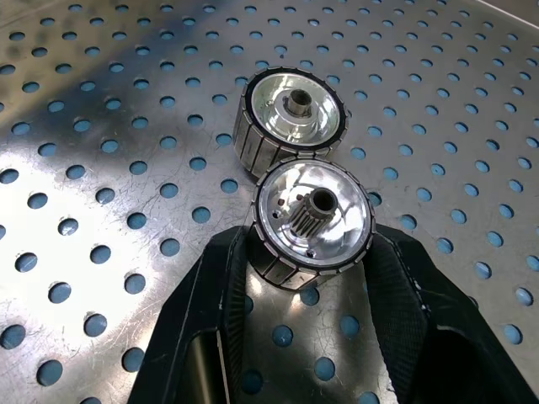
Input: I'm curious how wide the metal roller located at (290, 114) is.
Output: 0.04 meters
